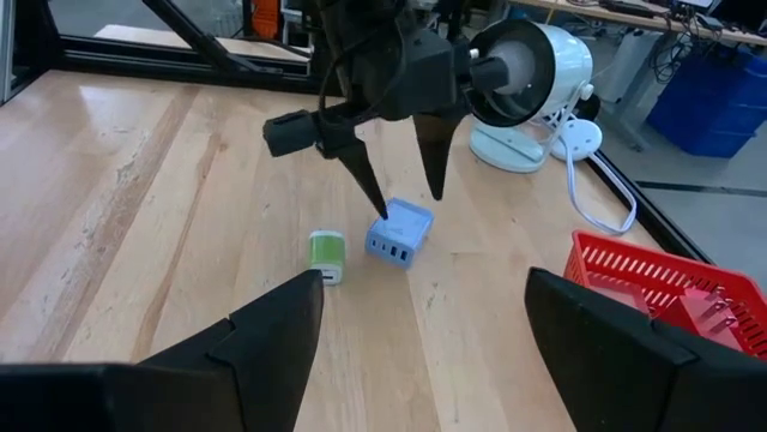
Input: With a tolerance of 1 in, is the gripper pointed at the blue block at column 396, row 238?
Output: no
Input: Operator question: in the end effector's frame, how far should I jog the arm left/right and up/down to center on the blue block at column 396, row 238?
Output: left 0.1 in and down 3.0 in
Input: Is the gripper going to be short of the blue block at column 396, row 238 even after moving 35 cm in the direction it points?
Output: no
